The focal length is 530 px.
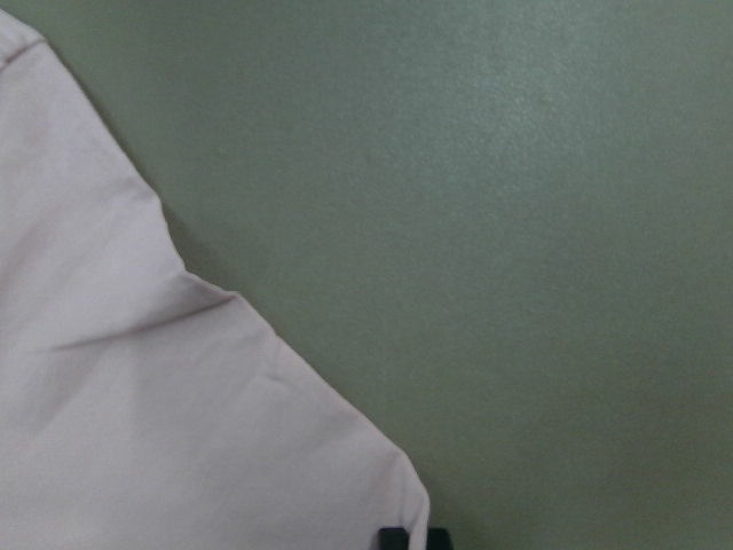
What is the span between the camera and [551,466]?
15.4 centimetres

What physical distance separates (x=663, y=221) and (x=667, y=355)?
4.0 cm

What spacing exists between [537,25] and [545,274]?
0.078 metres

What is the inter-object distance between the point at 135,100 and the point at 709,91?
0.178m

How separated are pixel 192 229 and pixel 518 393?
11.0 cm

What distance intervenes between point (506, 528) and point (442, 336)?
5.8 centimetres

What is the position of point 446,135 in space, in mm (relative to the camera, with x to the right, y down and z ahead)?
(24, -42, 163)

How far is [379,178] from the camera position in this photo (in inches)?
6.43

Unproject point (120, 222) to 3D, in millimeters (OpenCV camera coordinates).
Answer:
(-76, -16, 163)

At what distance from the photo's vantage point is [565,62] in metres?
0.164

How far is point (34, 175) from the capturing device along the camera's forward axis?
16.5cm

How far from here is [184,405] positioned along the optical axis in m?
0.158

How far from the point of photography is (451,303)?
0.159 meters

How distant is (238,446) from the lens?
15.6 centimetres

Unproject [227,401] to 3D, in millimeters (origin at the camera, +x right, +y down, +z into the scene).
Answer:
(-42, 38, 158)

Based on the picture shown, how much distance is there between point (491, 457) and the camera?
0.155 m

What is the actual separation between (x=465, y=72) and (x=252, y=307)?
9.8 centimetres

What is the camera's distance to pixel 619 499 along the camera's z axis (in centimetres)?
15.2
